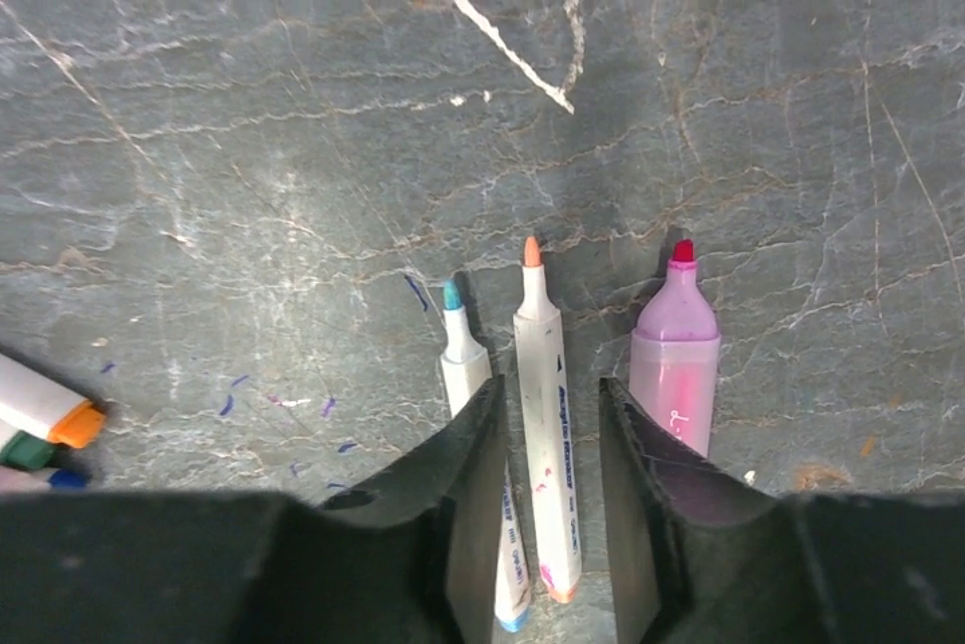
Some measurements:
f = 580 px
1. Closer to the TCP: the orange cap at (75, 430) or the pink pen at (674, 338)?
the pink pen
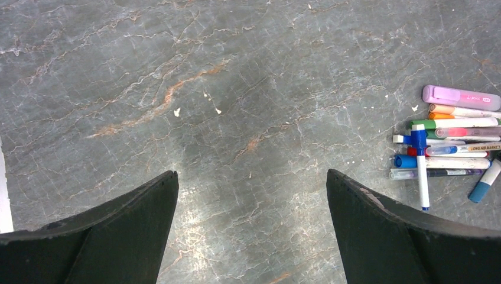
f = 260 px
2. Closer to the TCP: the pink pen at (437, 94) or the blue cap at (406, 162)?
the blue cap
